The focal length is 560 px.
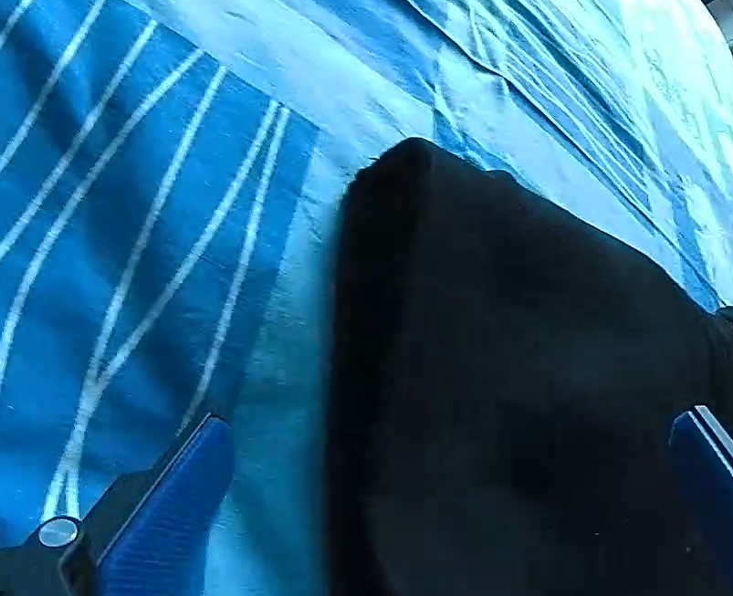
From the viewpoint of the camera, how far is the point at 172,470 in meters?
0.091

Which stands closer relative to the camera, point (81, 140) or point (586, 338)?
point (81, 140)

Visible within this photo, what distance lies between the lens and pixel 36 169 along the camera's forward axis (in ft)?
0.342

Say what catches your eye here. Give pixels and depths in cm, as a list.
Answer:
- black pants (526, 445): 14.0 cm

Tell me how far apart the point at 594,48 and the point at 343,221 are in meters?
0.319

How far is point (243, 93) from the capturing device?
14.6 cm

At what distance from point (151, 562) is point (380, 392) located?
6.1 centimetres

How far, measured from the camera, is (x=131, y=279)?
0.371 ft

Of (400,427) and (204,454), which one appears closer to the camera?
(204,454)

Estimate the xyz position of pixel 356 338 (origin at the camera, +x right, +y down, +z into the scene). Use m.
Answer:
(-0.002, 0.009, 0.134)

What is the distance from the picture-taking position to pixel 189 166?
0.129 meters

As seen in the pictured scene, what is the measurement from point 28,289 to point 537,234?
136 millimetres

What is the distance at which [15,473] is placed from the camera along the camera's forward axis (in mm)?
86

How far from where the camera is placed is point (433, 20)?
22.8cm

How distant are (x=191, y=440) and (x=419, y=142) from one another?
90mm

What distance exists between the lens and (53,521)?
0.075 meters

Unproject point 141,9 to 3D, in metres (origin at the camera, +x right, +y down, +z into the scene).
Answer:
(-0.064, -0.076, 0.130)

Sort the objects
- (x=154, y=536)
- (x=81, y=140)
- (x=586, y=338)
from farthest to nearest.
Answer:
1. (x=586, y=338)
2. (x=81, y=140)
3. (x=154, y=536)
